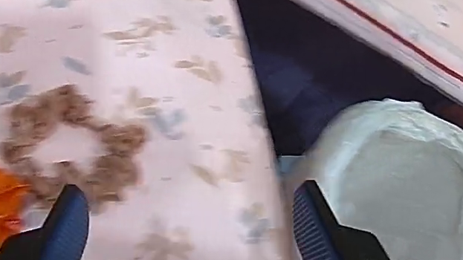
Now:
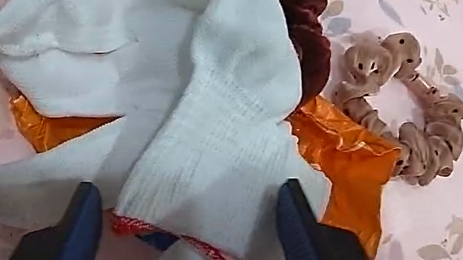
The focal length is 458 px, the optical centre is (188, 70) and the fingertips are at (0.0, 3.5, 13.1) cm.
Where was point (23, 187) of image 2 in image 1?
out of view
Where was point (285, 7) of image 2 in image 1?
out of view
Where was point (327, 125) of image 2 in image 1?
out of view
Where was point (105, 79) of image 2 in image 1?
out of view
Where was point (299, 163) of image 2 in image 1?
out of view
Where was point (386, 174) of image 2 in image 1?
[12, 208]
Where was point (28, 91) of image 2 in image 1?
out of view
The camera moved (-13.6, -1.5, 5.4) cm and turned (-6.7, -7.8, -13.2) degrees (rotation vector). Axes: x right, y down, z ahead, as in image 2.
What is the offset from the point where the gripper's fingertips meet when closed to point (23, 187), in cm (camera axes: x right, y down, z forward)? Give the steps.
In image 1: out of view, so can't triangulate
Estimated depth ≈ 12.0 cm
Right of the camera ≈ -4.6 cm
Down from the camera ≈ 3.3 cm
Offset = (right, down, depth) − fingertips = (-4.6, 3.3, 12.0) − (0.0, 3.5, 13.1) = (-4.6, -0.2, -1.1) cm
If I closed now, would that point be between the fingertips? maybe
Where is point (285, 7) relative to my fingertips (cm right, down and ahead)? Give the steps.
In image 1: out of view, so can't triangulate
Estimated depth ≈ 17.2 cm
Right of the camera = (x − centre x) × depth / focal length = (285 − 188) × 17.2 / 458 = 3.6 cm
Down from the camera = (y − centre y) × depth / focal length = (7 − 70) × 17.2 / 458 = -2.4 cm
Offset = (right, down, depth) − fingertips = (3.6, -2.4, 17.2) − (0.0, 3.5, 13.1) = (3.6, -5.9, 4.1) cm
If I closed now, would that point be between the fingertips? no
